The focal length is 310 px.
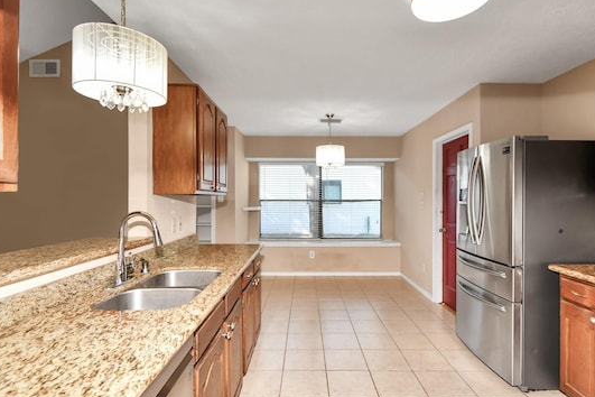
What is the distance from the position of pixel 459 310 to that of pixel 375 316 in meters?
1.01

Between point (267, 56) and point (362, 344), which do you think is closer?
point (267, 56)

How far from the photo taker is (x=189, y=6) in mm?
1813

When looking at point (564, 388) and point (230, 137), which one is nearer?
point (564, 388)

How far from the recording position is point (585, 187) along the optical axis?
7.18ft

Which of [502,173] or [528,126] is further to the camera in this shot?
[528,126]

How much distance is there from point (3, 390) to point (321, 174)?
5382mm

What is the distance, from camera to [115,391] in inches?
31.6

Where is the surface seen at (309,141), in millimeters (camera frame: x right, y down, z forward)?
(235, -1040, 5620)

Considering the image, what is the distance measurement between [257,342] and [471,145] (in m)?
2.90

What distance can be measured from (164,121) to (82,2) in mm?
1051

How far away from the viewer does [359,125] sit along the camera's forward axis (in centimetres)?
476

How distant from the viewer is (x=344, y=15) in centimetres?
188

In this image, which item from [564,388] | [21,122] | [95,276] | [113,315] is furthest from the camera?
[21,122]

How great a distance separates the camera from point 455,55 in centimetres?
241

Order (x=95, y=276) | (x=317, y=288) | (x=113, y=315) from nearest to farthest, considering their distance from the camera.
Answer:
(x=113, y=315), (x=95, y=276), (x=317, y=288)

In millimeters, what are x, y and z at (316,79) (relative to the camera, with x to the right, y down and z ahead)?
(188, -1149, 2939)

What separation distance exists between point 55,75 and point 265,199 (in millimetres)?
3699

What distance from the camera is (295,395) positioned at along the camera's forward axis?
88.7 inches

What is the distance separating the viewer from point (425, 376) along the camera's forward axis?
8.04ft

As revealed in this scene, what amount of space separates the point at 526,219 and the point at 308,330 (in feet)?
7.46

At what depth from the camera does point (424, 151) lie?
4.48m

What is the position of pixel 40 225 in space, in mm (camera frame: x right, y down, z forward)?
(-2250, 237, 2802)
